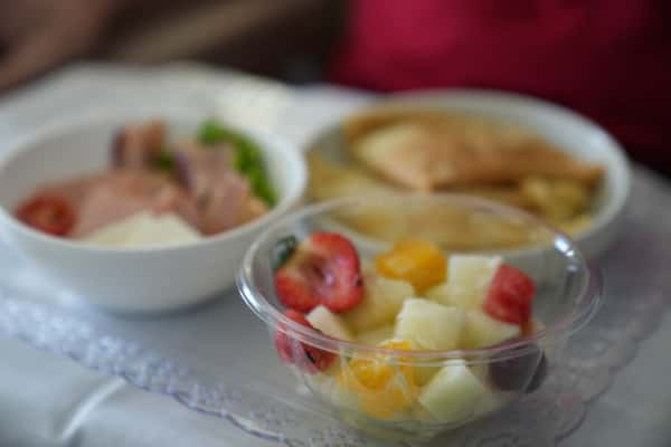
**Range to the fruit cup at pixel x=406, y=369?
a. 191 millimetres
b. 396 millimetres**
b

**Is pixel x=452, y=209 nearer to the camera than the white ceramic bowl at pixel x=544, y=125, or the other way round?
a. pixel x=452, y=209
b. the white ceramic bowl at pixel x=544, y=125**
a

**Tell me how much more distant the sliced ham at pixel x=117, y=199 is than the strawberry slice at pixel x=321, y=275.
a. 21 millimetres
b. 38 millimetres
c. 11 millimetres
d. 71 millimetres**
d

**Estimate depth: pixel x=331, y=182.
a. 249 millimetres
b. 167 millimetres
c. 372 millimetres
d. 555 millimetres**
d

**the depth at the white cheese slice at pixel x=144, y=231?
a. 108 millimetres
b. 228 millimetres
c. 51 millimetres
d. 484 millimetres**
d

